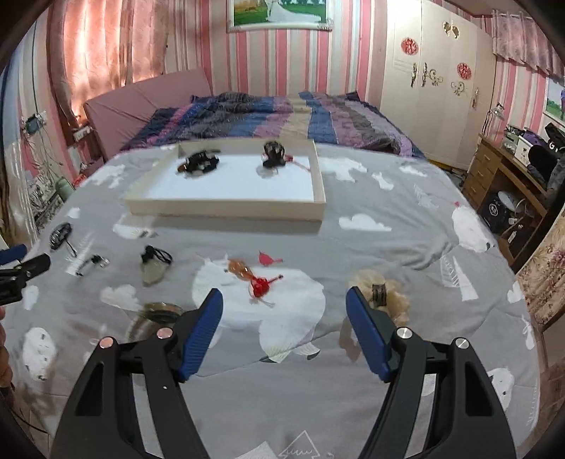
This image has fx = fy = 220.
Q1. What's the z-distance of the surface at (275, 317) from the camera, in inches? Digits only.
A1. 8.2

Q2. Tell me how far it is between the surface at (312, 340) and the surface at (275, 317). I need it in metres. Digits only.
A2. 0.044

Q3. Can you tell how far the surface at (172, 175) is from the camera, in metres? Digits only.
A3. 0.407

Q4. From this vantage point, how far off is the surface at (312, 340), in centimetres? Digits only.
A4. 19.0

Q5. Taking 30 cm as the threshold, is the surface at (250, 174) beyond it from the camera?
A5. yes

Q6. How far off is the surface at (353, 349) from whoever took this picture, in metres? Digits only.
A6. 0.182

